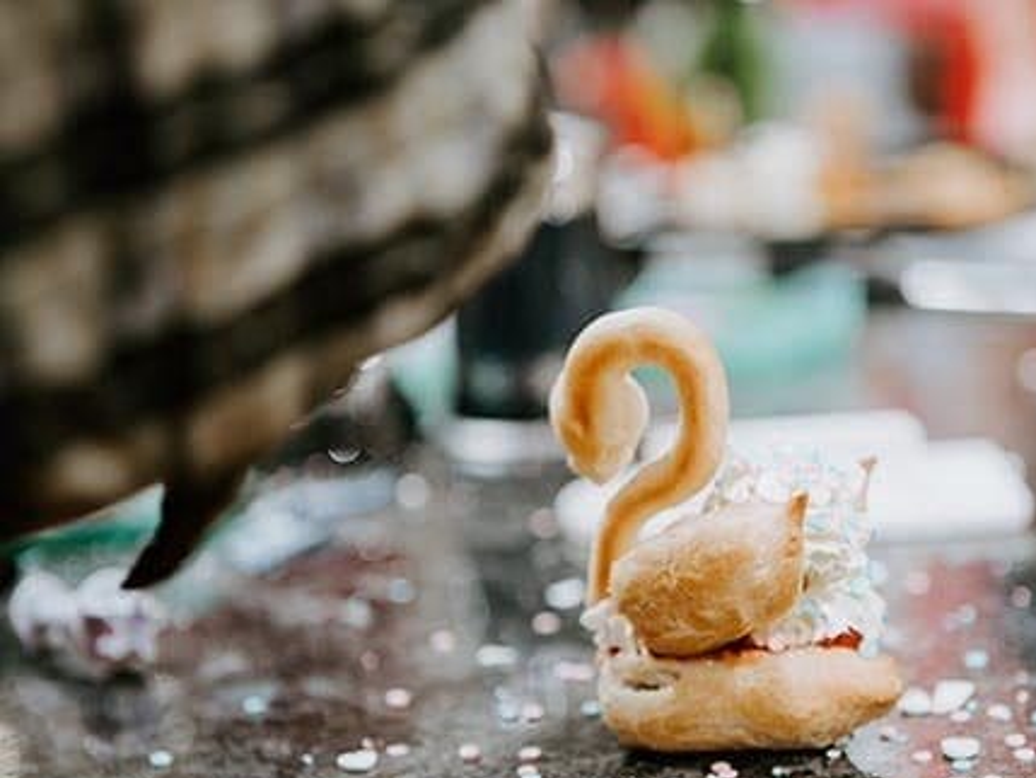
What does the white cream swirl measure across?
Around 4.2 centimetres, I'd say.
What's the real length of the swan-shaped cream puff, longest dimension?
Roughly 11.8 centimetres at its longest.
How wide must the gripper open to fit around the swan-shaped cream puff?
Probably around 7.7 centimetres.
